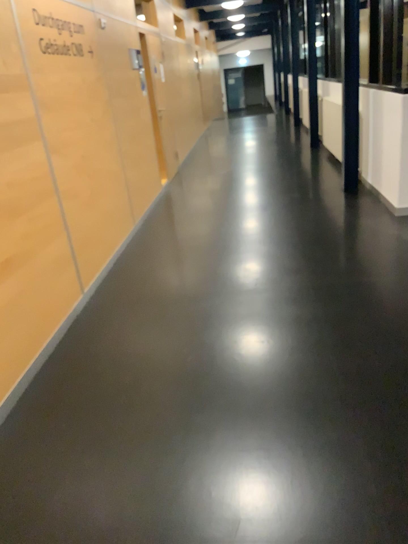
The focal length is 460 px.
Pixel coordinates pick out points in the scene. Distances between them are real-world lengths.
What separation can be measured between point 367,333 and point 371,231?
165 centimetres

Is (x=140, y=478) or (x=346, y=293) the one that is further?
(x=346, y=293)

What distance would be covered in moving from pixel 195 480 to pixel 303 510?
41 cm

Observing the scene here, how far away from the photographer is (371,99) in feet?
15.6

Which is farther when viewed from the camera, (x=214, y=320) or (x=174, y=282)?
(x=174, y=282)

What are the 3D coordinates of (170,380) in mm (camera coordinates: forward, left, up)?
(2363, 170, -589)

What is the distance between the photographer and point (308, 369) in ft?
7.56

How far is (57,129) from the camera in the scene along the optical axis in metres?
3.09

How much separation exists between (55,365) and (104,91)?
263cm

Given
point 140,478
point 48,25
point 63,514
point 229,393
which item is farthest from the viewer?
point 48,25

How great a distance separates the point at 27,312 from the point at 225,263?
1650mm

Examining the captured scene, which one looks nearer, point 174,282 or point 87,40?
point 174,282

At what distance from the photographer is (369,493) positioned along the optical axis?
1.61 m

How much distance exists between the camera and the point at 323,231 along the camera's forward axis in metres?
4.11

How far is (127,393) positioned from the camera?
7.57 feet

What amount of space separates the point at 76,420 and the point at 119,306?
117 centimetres

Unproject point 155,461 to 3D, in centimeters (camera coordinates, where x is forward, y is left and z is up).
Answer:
(187, 19, -79)

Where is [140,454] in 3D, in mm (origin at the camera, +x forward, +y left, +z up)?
(1907, 261, -785)

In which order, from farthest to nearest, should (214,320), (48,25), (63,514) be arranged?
1. (48,25)
2. (214,320)
3. (63,514)

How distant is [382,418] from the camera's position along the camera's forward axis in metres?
1.93

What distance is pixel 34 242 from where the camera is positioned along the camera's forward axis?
8.72 ft

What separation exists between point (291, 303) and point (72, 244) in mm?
1563

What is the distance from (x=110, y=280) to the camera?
12.0 ft
